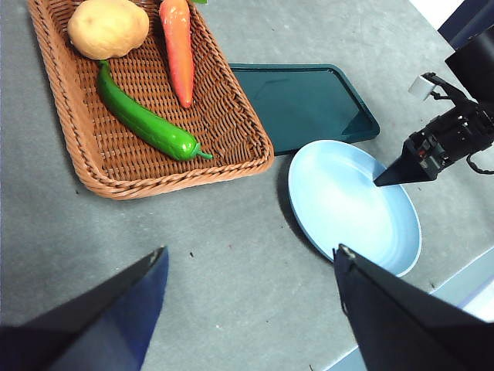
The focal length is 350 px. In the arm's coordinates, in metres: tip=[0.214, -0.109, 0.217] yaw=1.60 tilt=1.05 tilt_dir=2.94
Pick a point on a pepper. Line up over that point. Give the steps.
Pepper: pixel (143, 115)
Going straight down, the gripper lands at: (163, 360)
Error right in the picture ≈ -0.059 m
Error up in the picture ≈ 0.215 m
Picture right, in the arm's axes = (cos(yaw), sin(yaw)) = (cos(1.60), sin(1.60)) = (-0.029, 1.000)
Picture up, in the arm's axes = (-sin(yaw), cos(yaw)) = (-1.000, -0.029)
Move = error right · picture right + error up · picture up = -0.059 · (-0.029, 1.000) + 0.215 · (-1.000, -0.029) = (-0.213, -0.065) m
Target = tip + move = (0.214, -0.109) + (-0.213, -0.065) = (0.001, -0.174) m
Distance to move = √((-0.213)² + (-0.065)²) = 0.223 m
Lined up already (within 0.02 m)? 0.223 ≥ 0.02, so no
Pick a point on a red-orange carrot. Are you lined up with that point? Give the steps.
Red-orange carrot: pixel (179, 50)
Going straight down, the gripper lands at: (163, 360)
Error right in the picture ≈ -0.037 m (as if seen from straight overhead; perspective puts the point's pixel right of the landing spot)
Error up in the picture ≈ 0.330 m
Picture right, in the arm's axes = (cos(yaw), sin(yaw)) = (cos(1.60), sin(1.60)) = (-0.029, 1.000)
Picture up, in the arm's axes = (-sin(yaw), cos(yaw)) = (-1.000, -0.029)
Move = error right · picture right + error up · picture up = -0.037 · (-0.029, 1.000) + 0.330 · (-1.000, -0.029) = (-0.329, -0.047) m
Target = tip + move = (0.214, -0.109) + (-0.329, -0.047) = (-0.115, -0.156) m
Distance to move = √((-0.329)² + (-0.047)²) = 0.332 m
Lined up (within 0.02 m)? 0.332 ≥ 0.02, so no
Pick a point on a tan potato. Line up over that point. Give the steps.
Tan potato: pixel (108, 27)
Going straight down, the gripper lands at: (163, 360)
Error right in the picture ≈ -0.114 m
Error up in the picture ≈ 0.307 m
Picture right, in the arm's axes = (cos(yaw), sin(yaw)) = (cos(1.60), sin(1.60)) = (-0.029, 1.000)
Picture up, in the arm's axes = (-sin(yaw), cos(yaw)) = (-1.000, -0.029)
Move = error right · picture right + error up · picture up = -0.114 · (-0.029, 1.000) + 0.307 · (-1.000, -0.029) = (-0.304, -0.123) m
Target = tip + move = (0.214, -0.109) + (-0.304, -0.123) = (-0.090, -0.232) m
Distance to move = √((-0.304)² + (-0.123)²) = 0.328 m
Lined up already (within 0.02 m)? 0.328 ≥ 0.02, so no
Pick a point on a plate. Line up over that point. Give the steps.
Plate: pixel (355, 205)
Going straight down, the gripper lands at: (163, 360)
Error right in the picture ≈ 0.223 m
Error up in the picture ≈ 0.199 m
Picture right, in the arm's axes = (cos(yaw), sin(yaw)) = (cos(1.60), sin(1.60)) = (-0.029, 1.000)
Picture up, in the arm's axes = (-sin(yaw), cos(yaw)) = (-1.000, -0.029)
Move = error right · picture right + error up · picture up = 0.223 · (-0.029, 1.000) + 0.199 · (-1.000, -0.029) = (-0.205, 0.217) m
Target = tip + move = (0.214, -0.109) + (-0.205, 0.217) = (0.009, 0.108) m
Distance to move = √((-0.205)² + 0.217²) = 0.299 m
Lined up already (within 0.02 m)? 0.299 ≥ 0.02, so no
